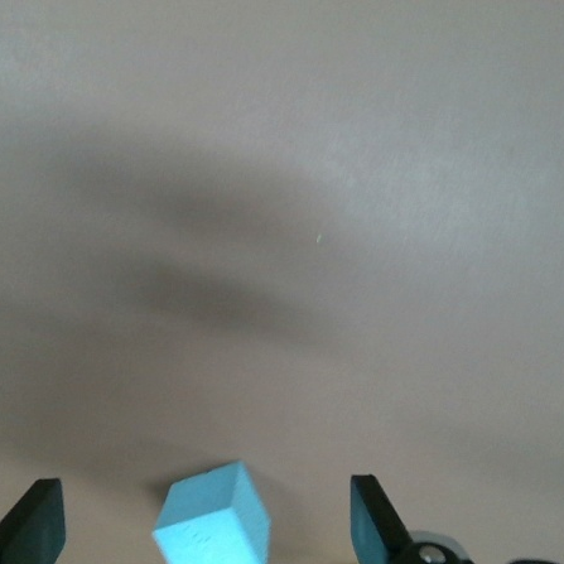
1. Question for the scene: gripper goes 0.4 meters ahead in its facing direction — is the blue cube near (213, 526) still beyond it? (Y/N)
N
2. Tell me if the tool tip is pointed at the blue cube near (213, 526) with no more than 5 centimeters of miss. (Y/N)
N
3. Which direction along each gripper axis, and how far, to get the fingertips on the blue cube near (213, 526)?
left 0.005 meters, then down 0.109 meters, then forward 0.154 meters
